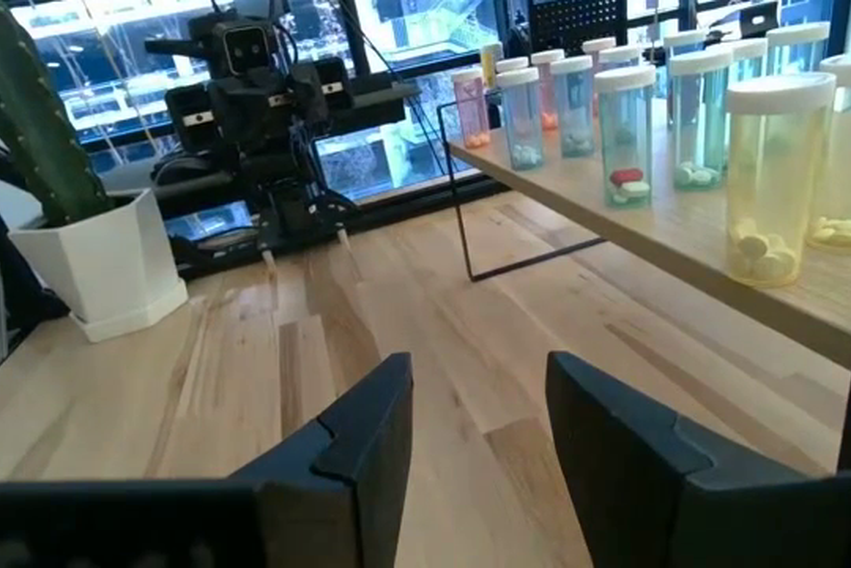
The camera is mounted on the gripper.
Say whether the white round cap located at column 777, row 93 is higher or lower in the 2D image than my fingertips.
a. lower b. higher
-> b. higher
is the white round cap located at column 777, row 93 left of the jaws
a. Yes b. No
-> b. No
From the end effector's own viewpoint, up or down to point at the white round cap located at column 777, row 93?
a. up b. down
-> a. up
